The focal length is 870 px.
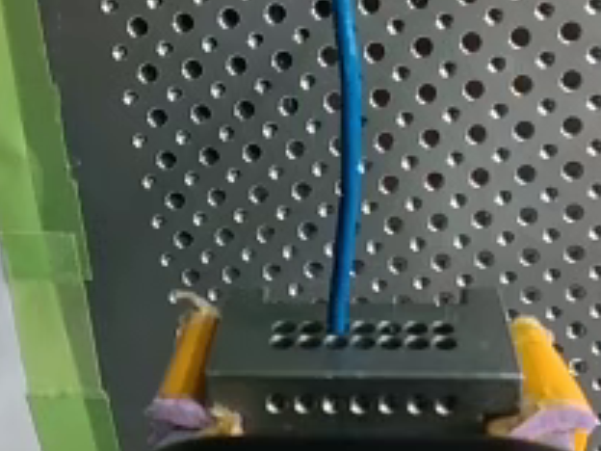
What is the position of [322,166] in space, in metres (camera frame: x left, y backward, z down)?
(-0.010, -0.394, -0.027)

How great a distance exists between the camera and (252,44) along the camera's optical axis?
1.225ft

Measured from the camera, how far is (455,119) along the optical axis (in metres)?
0.374

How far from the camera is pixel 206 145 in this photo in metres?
0.394

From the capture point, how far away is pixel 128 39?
380 mm

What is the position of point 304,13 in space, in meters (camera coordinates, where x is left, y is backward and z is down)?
(-0.002, -0.362, -0.089)

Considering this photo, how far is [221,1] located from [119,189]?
102 millimetres

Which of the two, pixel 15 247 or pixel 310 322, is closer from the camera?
pixel 310 322

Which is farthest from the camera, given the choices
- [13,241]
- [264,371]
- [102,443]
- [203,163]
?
[102,443]

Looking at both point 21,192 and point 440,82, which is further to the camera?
point 21,192

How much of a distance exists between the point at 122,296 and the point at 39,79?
111 mm

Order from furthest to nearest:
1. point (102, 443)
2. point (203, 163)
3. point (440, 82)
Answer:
1. point (102, 443)
2. point (203, 163)
3. point (440, 82)

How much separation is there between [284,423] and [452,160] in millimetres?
279

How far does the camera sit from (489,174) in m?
0.379

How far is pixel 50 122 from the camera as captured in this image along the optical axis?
40.1 cm

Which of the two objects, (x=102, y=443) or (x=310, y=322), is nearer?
(x=310, y=322)

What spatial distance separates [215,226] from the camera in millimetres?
410

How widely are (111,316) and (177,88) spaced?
0.124m

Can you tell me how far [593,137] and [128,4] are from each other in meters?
0.206

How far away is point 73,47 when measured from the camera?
1.263ft

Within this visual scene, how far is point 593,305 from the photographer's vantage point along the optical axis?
39.6 cm

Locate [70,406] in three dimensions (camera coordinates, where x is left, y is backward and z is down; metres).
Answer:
(0.120, -0.465, 0.094)

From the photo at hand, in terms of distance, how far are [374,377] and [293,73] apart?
277 mm
